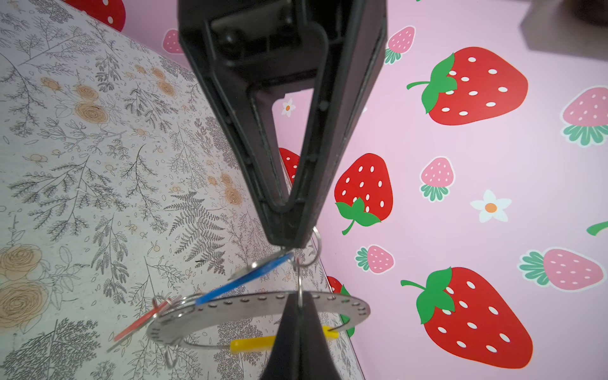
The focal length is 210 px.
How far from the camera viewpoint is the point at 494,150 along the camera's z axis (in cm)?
44.7

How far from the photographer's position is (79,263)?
0.247 m

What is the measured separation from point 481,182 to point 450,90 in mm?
212

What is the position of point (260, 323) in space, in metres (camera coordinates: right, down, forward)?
(-0.071, 0.231, 0.380)

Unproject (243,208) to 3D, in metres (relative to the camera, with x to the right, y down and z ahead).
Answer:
(-0.130, 0.050, 0.487)

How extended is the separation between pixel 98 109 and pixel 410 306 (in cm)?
72.4

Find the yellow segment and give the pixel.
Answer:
[251, 345]

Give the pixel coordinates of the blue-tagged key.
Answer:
(245, 280)

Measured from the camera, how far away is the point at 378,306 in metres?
0.540

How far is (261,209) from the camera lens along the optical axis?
0.081 meters

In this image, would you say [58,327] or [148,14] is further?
[148,14]

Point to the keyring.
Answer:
(257,304)

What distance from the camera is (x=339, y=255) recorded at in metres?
0.612

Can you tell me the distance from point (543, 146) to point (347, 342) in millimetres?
571

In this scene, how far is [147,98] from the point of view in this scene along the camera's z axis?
17.26 inches

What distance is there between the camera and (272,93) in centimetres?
9.6

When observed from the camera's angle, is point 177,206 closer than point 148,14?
Yes

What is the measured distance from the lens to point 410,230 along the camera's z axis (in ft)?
1.707

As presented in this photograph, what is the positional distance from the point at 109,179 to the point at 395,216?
578mm

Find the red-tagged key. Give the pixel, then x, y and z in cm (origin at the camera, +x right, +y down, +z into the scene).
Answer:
[139,324], at (-19.3, 15.7, 25.5)

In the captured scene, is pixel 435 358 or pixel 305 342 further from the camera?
pixel 435 358
